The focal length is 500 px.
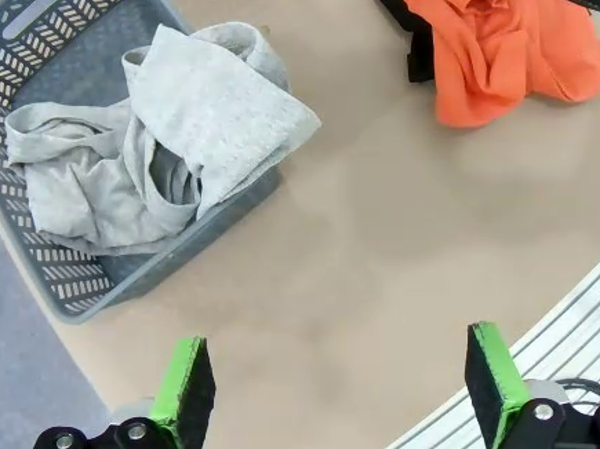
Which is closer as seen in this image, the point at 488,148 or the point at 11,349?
the point at 488,148

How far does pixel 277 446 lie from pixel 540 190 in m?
0.366

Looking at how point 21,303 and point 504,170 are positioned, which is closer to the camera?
point 504,170

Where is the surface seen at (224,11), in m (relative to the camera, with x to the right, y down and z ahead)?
(-0.084, -0.225, 0.495)

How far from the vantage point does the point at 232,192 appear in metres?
0.345

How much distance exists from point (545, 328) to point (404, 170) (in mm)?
311

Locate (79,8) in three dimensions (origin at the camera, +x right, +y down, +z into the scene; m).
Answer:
(-0.242, -0.226, 0.466)

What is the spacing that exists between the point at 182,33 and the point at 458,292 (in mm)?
341

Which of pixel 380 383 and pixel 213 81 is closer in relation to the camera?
pixel 213 81

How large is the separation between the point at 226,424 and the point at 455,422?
0.301 meters

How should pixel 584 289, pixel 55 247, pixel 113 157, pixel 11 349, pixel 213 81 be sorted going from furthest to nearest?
pixel 11 349, pixel 584 289, pixel 113 157, pixel 55 247, pixel 213 81

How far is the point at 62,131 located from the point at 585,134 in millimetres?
529

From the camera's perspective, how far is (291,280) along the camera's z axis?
47.3 centimetres

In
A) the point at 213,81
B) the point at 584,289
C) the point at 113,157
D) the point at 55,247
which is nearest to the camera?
the point at 213,81

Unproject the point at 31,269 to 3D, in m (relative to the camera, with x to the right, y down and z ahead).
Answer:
(-0.216, 0.039, 0.361)

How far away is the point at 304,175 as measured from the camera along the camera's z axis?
478 millimetres

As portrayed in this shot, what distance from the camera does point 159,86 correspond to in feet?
1.287

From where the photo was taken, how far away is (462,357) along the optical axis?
1.497 ft

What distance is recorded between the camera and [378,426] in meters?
0.458

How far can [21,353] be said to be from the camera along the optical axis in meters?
1.398

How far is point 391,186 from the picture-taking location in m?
0.471

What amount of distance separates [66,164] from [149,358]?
0.206 metres

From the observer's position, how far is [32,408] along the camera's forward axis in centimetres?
138.3
